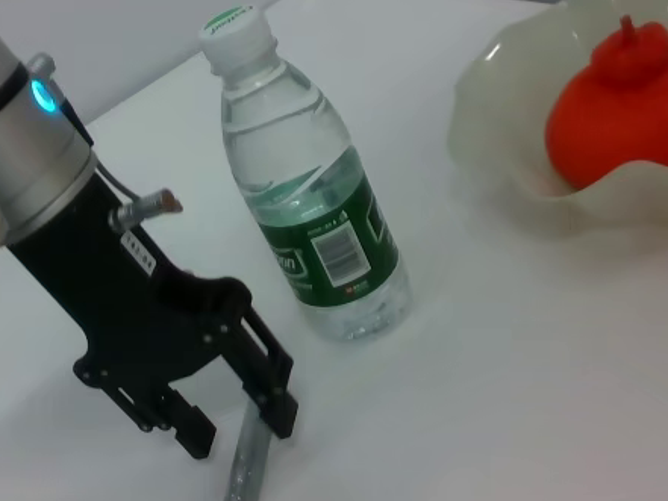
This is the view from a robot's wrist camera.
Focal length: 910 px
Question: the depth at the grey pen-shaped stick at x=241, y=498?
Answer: The depth is 41.4 cm.

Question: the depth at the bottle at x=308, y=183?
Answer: The depth is 42.8 cm.

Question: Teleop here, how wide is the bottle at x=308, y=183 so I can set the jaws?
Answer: Around 5.8 cm, I'd say.

